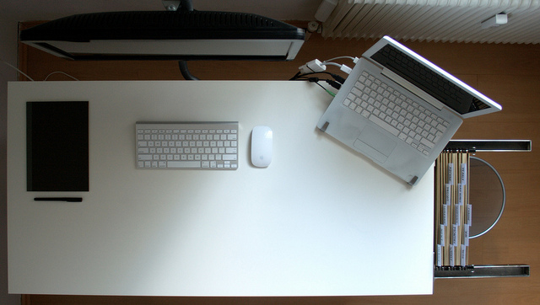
- I need the length of the white wireless keyboard at <187, 145>. A rough figure will do.
- close to 26cm
- i wonder if the small black device at <57, 146> is wider than 7cm
(Y/N)
- Y
- I need to know which is nearer the camera, the black computer monitor at <166, 36> or the silver laptop at <400, 109>.
- The black computer monitor is nearer the lens.
